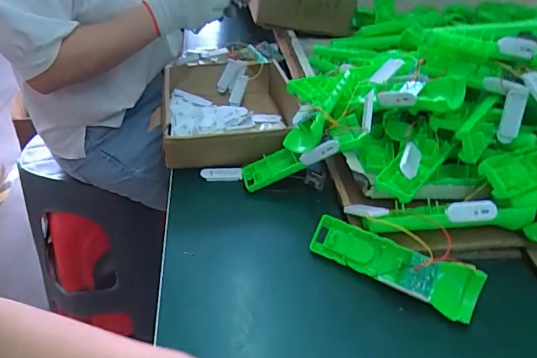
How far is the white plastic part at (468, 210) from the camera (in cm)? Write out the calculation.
Opposite edges: (445, 213), (498, 210)
Real size: about 5.5 cm
Size in the image = sqrt((498 - 445)^2 + (213 - 210)^2) = 53 px
Focal length: about 440 px
Depth = focal length * real size / size in the image = 440 * 5.5 / 53 = 45.7 cm
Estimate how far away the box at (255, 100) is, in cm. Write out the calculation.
Opposite edges: (162, 108), (298, 108)
Real size: about 21.8 cm
Size in the image = 298 - 162 = 136 px
Depth = focal length * real size / size in the image = 440 * 21.8 / 136 = 70.5 cm
